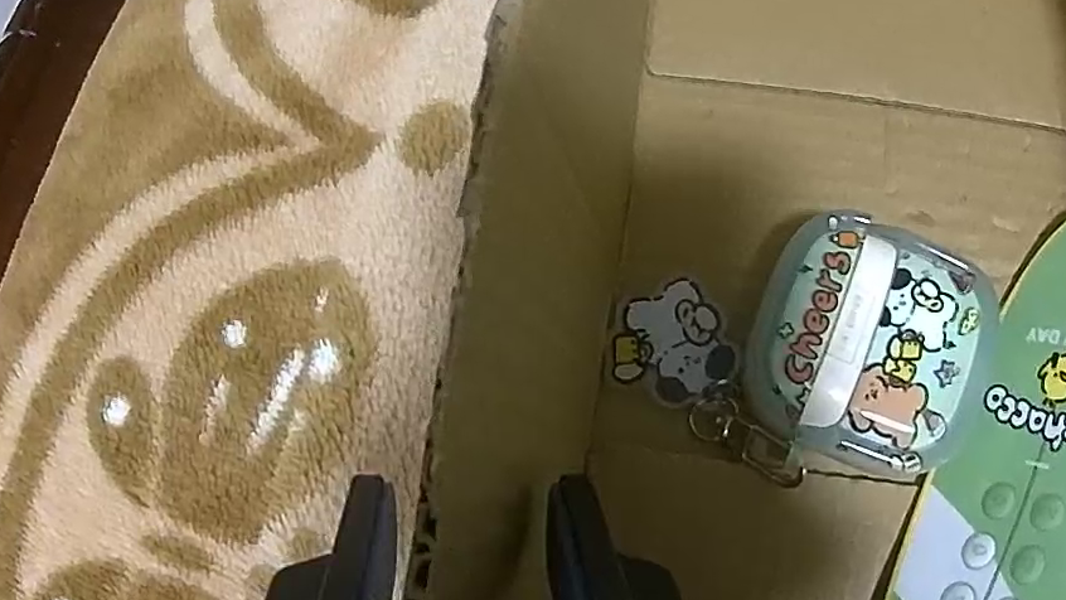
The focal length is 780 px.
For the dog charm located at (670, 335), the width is 3.0 centimeters.
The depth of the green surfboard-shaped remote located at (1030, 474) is 13.3 centimeters.
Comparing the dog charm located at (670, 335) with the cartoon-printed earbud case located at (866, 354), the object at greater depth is the dog charm.
